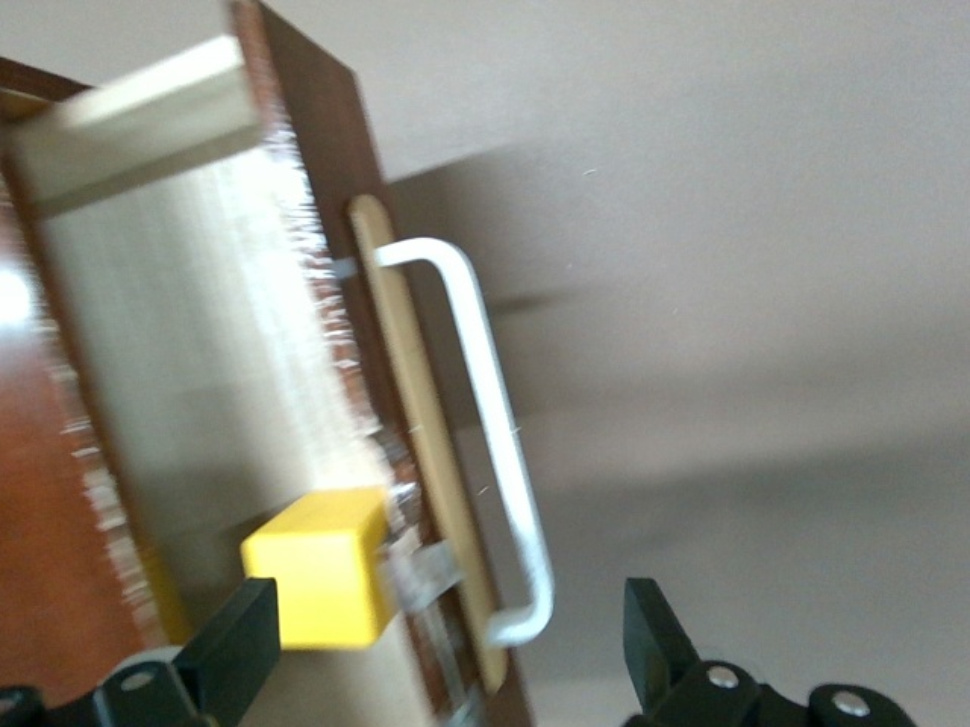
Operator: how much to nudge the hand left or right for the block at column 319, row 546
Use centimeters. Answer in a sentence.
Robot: Centering the tool tip on the block at column 319, row 546 calls for a sideways translation of 4.7 cm to the left.
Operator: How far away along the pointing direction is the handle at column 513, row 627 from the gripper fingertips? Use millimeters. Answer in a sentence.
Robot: The along-axis distance from the fingertips to the handle at column 513, row 627 works out to 71 mm.
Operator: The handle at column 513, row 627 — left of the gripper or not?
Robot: No.
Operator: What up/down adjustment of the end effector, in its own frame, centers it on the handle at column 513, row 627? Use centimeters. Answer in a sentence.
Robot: The up/down move of the end effector in its own frame that lines it up with the handle at column 513, row 627 is 5.0 cm down.
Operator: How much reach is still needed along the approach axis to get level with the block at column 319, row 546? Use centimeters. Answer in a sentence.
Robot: The approach-axis offset between the TCP and the block at column 319, row 546 is 3.4 cm.
